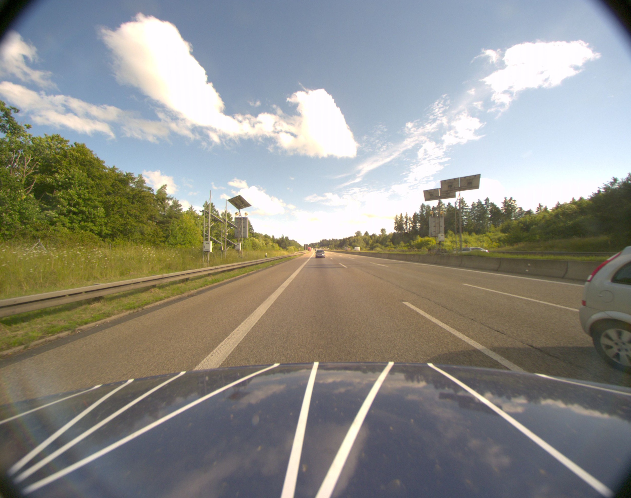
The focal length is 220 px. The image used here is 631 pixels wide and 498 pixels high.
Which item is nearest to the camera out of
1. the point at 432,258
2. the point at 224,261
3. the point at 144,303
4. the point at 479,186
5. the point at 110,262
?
the point at 144,303

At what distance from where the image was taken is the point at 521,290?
3.90 m

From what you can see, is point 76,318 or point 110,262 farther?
point 110,262

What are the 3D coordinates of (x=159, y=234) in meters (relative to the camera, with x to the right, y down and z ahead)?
(-36.80, -4.10, 51.99)

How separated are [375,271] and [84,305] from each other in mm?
14252

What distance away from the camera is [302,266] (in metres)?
21.6

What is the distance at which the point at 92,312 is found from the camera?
5.58m

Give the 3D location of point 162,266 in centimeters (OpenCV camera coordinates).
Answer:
(-924, 91, 1330)

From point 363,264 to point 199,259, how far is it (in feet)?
47.2

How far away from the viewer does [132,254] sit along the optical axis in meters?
11.5

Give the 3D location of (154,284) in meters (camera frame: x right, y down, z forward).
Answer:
(-5.43, 1.12, 7.44)

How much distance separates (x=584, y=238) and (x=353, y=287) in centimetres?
3926

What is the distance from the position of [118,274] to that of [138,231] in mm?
50777

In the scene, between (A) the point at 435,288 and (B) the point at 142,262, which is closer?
(A) the point at 435,288

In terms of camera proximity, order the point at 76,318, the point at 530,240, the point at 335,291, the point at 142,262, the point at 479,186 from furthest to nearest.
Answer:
the point at 530,240, the point at 479,186, the point at 142,262, the point at 335,291, the point at 76,318

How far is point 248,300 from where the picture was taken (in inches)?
300

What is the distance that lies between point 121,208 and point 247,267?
4723 centimetres

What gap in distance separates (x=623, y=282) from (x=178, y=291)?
10804 mm

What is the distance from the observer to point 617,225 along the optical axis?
78.7 feet

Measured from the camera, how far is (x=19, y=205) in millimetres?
27432

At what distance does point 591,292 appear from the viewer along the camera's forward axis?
9.89 ft

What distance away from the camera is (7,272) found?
7.09 m

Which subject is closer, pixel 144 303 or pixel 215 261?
pixel 144 303
